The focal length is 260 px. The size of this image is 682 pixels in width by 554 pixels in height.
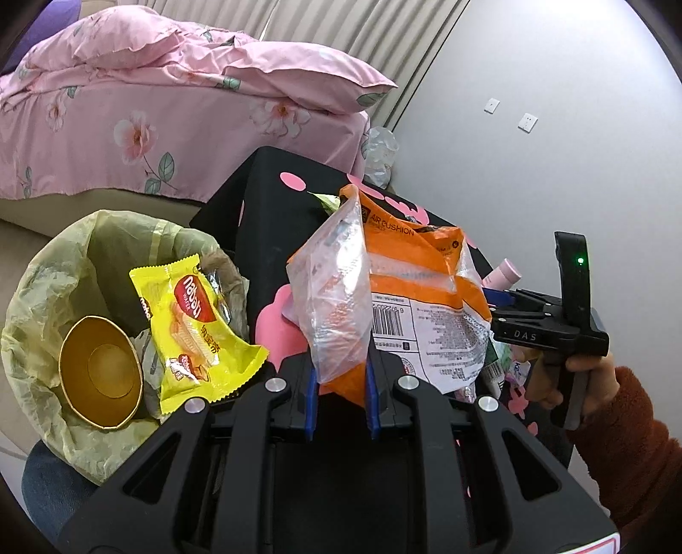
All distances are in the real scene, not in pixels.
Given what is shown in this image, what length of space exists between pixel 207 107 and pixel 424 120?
1.744m

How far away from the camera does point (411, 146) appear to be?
1.753 m

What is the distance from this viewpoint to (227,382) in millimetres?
136

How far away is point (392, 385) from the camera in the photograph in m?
0.078

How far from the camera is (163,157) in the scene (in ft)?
1.372

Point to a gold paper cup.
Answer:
(100,367)

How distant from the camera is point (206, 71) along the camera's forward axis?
0.336 m

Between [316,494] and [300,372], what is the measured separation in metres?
0.088

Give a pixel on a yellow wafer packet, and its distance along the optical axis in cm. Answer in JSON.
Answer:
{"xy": [192, 328], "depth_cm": 15.3}

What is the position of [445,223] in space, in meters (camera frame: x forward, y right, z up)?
(0.577, 0.255, 0.115)

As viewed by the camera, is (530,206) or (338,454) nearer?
(338,454)

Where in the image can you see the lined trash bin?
(47, 273)

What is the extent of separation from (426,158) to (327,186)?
1467 mm

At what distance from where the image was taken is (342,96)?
39.3cm

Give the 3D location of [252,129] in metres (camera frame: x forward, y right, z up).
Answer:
(0.422, -0.160, 0.269)

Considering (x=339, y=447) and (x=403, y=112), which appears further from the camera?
(x=403, y=112)

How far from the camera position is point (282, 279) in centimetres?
20.6

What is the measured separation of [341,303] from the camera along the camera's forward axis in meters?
0.109

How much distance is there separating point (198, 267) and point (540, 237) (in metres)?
1.030

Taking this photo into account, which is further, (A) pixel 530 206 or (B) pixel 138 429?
(A) pixel 530 206
